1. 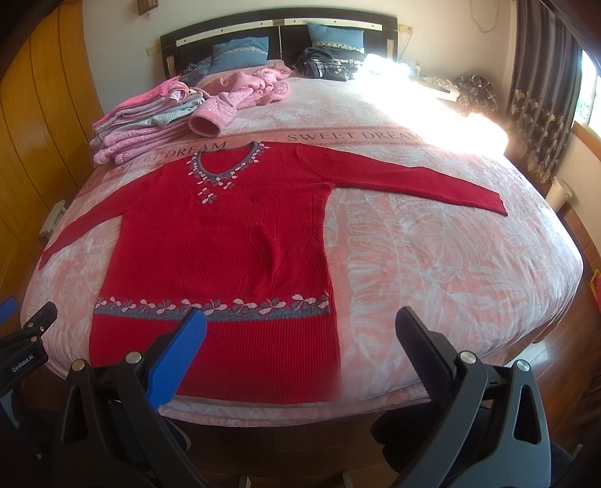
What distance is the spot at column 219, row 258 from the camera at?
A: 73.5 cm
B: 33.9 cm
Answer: B
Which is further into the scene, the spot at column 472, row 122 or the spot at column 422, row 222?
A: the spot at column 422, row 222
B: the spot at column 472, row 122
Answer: B
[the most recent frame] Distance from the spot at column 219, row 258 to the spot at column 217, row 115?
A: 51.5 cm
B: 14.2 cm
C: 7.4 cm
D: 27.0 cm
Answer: A
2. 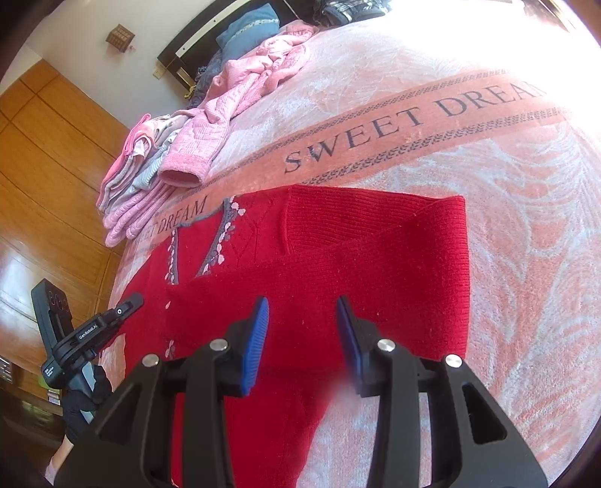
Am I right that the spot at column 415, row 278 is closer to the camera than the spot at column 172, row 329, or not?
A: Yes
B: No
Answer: A
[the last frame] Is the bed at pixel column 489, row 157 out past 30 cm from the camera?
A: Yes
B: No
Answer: B
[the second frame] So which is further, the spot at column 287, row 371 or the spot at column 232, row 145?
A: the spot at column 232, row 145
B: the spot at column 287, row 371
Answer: A
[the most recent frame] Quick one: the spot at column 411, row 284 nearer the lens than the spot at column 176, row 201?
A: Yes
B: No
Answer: A
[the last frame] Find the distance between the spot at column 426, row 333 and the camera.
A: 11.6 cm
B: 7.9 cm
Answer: A
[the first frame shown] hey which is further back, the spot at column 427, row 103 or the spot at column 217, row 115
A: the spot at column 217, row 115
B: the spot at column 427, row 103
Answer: B
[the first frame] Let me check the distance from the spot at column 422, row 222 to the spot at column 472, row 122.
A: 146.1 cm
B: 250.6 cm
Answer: A
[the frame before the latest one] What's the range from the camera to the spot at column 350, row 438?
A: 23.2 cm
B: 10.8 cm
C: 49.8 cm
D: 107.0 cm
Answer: C
